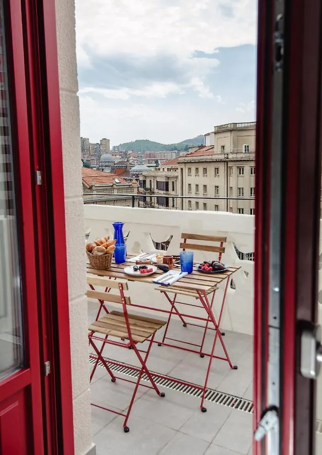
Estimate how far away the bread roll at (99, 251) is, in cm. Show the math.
Edges: (92, 251), (106, 251)
Physical size ≈ 9.3 cm
Apparent size = 106 - 92 = 14 px
Focal length ≈ 410 px
Depth = focal length × physical size / apparent size = 410 × 9.3 / 14 = 272.4 cm
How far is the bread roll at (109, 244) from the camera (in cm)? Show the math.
Edges: (101, 245), (115, 243)
Physical size ≈ 9.4 cm
Apparent size = √((115 - 101)² + (245 - 243)²) = 14 px
Depth = focal length × physical size / apparent size = 410 × 9.4 / 14 = 275.3 cm
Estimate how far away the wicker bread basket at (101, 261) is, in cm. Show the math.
Edges: (86, 254), (112, 255)
Physical size ≈ 17.4 cm
Apparent size = √((112 - 86)² + (255 - 254)²) = 26 px
Depth = focal length × physical size / apparent size = 410 × 17.4 / 26 = 274.4 cm
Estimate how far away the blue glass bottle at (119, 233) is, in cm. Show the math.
Edges: (118, 221), (119, 244)
Physical size ≈ 15.8 cm
Apparent size = √((119 - 118)² + (244 - 221)²) = 23 px
Depth = focal length × physical size / apparent size = 410 × 15.8 / 23 = 281.7 cm
